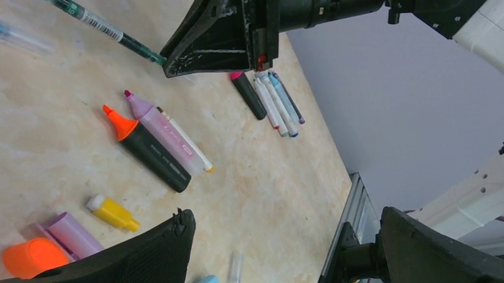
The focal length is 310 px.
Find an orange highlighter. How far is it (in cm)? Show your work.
Position in the image: (136, 139)
Edges: (103, 106), (184, 187)
Size in the image = √((184 - 103)² + (187 - 106)²) = 115 px
Real size ≈ 9.8 cm
Distance = focal length × real size / size in the image = 310 × 9.8 / 115 = 26.4 cm
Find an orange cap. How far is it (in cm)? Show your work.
Position in the image: (35, 256)
Edges: (6, 268), (58, 247)
Size in the image = √((58 - 6)² + (268 - 247)²) = 56 px
Real size ≈ 3.3 cm
Distance = focal length × real size / size in the image = 310 × 3.3 / 56 = 18.3 cm
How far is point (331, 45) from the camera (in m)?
0.722
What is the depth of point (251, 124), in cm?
46.2
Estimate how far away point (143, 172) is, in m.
0.282
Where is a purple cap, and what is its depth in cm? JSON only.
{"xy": [66, 229], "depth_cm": 19.8}
